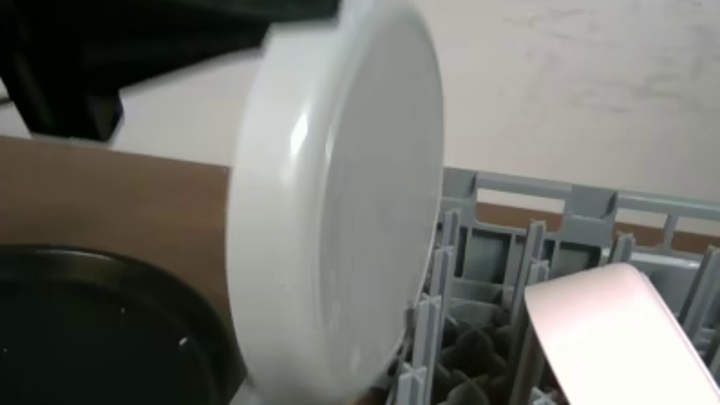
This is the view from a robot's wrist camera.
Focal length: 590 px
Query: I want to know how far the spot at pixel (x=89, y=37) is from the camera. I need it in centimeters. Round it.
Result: That's 17 centimeters.
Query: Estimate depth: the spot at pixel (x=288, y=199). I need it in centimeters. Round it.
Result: The depth is 17 centimeters.
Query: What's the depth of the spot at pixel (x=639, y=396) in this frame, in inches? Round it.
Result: Close to 9 inches.
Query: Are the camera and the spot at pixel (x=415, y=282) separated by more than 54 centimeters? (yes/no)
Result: no
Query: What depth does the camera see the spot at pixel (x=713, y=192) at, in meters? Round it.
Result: 0.57 meters or so.
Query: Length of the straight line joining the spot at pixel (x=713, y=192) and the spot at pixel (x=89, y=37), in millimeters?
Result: Best guess: 584 millimeters.
